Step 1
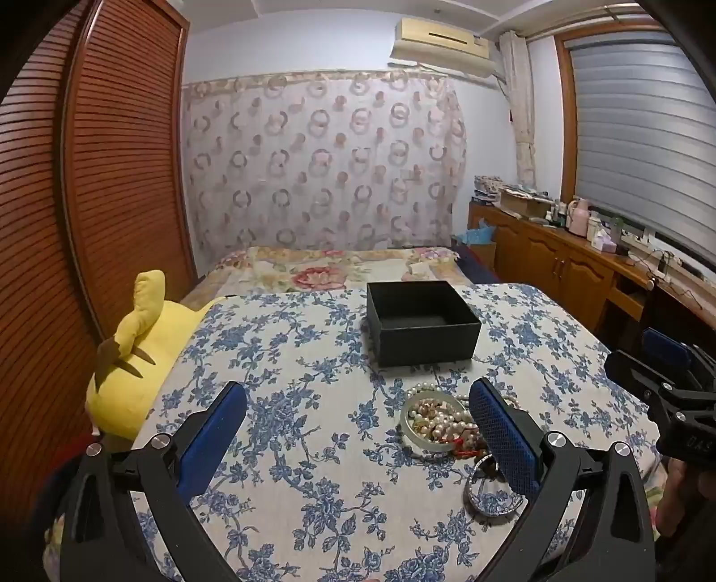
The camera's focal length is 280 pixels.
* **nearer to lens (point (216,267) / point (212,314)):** Point (212,314)
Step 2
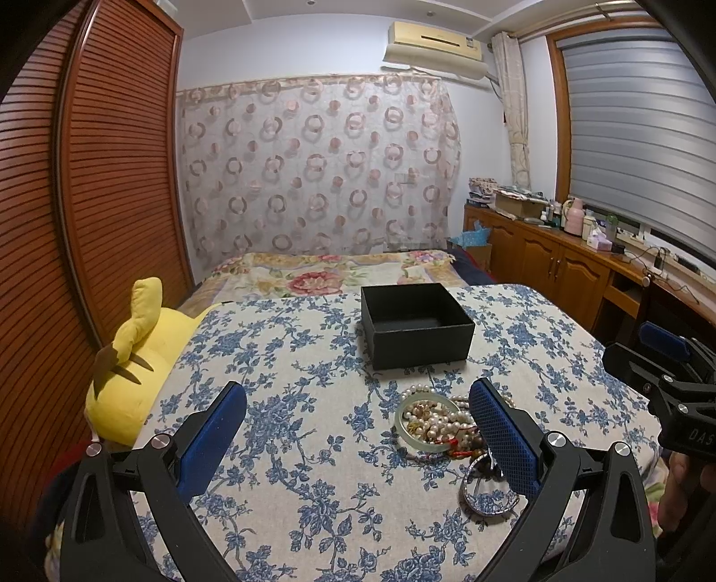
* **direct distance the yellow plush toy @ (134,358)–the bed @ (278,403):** 0.43 m
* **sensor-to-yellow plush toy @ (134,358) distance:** 0.45 m
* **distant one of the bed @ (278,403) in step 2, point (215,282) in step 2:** Point (215,282) in step 2
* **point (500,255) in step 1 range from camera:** 1.85 m
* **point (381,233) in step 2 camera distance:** 2.25 m
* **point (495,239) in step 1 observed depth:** 1.90 m
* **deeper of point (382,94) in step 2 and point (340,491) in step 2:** Point (382,94) in step 2
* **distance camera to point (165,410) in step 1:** 0.25 m
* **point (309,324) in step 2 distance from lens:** 0.43 m
